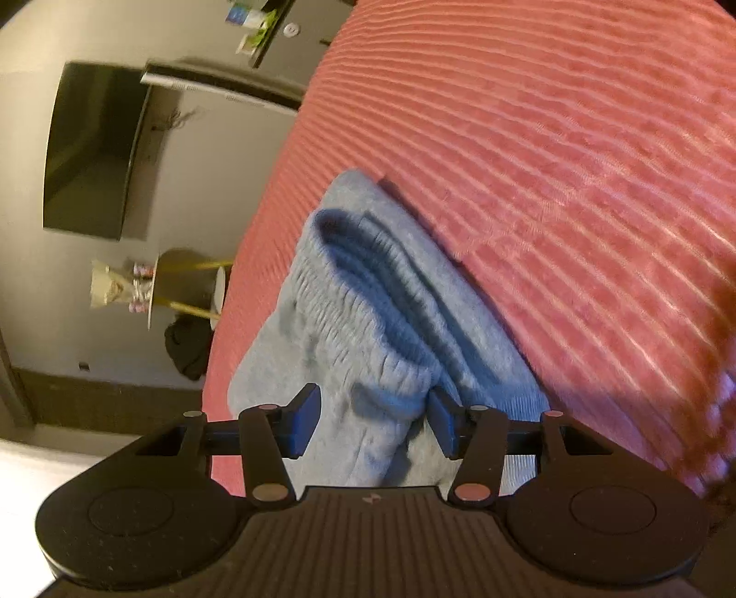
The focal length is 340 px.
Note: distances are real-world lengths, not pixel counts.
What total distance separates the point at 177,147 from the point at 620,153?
196.2cm

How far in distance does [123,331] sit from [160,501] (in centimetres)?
286.6

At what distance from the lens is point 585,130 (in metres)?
0.136

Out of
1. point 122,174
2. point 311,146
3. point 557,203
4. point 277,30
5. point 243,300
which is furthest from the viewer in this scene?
point 122,174

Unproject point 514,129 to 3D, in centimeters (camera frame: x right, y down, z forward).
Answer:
(8.4, -11.2, 17.4)

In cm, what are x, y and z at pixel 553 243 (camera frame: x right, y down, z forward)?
(8.9, -3.6, 15.2)

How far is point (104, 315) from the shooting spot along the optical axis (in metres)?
1.972

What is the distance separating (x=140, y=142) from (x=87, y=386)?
2.419 meters

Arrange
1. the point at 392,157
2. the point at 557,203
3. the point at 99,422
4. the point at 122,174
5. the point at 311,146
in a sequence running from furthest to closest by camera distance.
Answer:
the point at 99,422
the point at 122,174
the point at 311,146
the point at 392,157
the point at 557,203

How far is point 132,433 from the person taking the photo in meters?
3.061

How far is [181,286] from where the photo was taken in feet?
6.741

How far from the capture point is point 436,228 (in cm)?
22.1

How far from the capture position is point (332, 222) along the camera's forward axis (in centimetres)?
20.2

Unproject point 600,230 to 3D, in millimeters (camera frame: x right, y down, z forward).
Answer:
(105, -39, 131)

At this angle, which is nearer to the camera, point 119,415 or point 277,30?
point 277,30

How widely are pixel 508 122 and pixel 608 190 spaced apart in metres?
0.084

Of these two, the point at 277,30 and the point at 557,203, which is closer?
the point at 557,203

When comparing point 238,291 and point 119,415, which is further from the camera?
point 119,415

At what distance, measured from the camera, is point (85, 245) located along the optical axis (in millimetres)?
1552

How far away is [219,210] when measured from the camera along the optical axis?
6.033ft

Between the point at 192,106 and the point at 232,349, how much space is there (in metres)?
1.475

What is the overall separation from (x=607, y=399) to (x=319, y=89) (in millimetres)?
520

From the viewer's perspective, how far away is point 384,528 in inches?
2.00
